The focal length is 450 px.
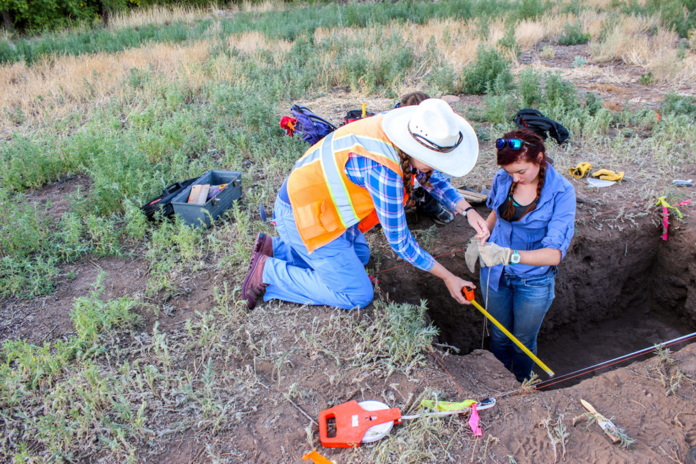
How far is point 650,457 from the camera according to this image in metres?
2.17

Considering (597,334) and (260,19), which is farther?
(260,19)

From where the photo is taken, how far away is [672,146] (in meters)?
4.73

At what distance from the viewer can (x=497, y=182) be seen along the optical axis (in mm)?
2881

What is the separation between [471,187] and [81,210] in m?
3.78

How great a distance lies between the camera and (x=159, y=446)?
229 cm

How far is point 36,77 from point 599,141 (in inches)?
368

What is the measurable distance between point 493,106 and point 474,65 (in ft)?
6.11

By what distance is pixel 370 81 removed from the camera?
740cm

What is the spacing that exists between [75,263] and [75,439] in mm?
1950

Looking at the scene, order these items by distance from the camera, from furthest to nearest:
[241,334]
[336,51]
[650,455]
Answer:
[336,51], [241,334], [650,455]

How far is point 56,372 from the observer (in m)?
2.66

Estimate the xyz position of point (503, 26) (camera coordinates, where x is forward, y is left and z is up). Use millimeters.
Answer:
(9812, -3400, 4474)

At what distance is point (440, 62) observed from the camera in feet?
26.3

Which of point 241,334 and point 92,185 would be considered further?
point 92,185

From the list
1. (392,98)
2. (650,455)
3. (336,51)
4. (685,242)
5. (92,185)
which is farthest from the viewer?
(336,51)

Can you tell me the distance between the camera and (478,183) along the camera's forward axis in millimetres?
4453

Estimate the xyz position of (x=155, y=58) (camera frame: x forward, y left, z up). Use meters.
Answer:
(9.10, 3.90, 3.50)

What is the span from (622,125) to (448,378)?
14.9 ft

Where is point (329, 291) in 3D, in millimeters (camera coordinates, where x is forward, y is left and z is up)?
(3092, 128, -411)

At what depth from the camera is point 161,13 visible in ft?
56.4

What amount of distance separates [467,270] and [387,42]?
6494mm

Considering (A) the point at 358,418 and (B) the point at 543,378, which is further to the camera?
(B) the point at 543,378
